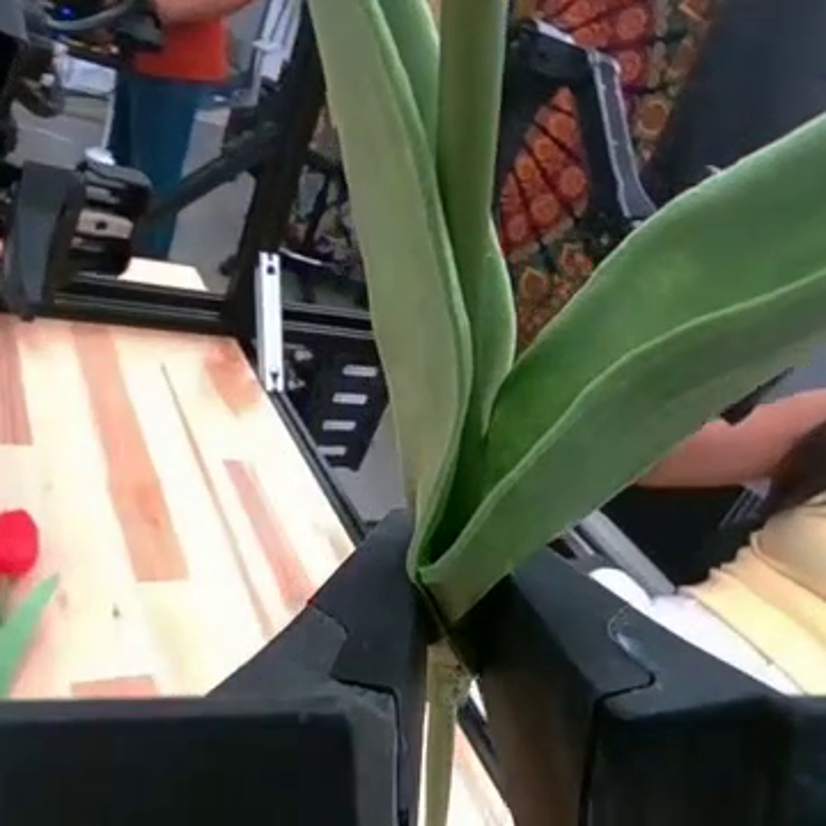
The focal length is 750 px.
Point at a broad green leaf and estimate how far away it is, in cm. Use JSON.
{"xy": [788, 251], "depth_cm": 7.7}
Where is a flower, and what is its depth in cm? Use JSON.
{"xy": [8, 554], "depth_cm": 44.8}
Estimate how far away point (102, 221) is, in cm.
37.1
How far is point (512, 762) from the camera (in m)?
0.080
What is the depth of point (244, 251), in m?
0.808
